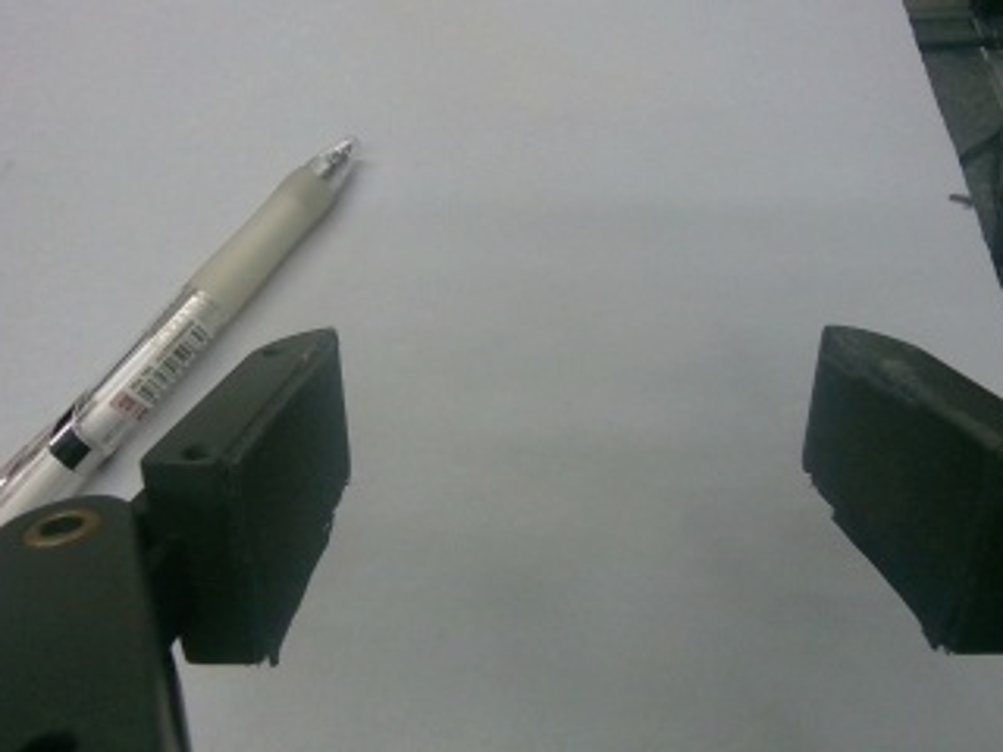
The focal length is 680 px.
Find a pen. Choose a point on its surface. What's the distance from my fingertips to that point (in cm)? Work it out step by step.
Where the fingertips would meet: pixel (582, 415), depth ≈ 11.2 cm
Pen: pixel (183, 352), depth ≈ 14.4 cm
Forward = object depth - fingertip depth = 14.4 - 11.2 = 3.2 cm
Right of the fingertips ≈ -8.2 cm
Down from the fingertips ≈ -1.1 cm
Distance = √(forward² + right² + down²) = √(3.2² + (-8.2)² + (-1.1)²) = 8.9 cm
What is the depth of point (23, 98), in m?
0.20
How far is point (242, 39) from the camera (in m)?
0.20
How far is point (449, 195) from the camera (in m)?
0.17
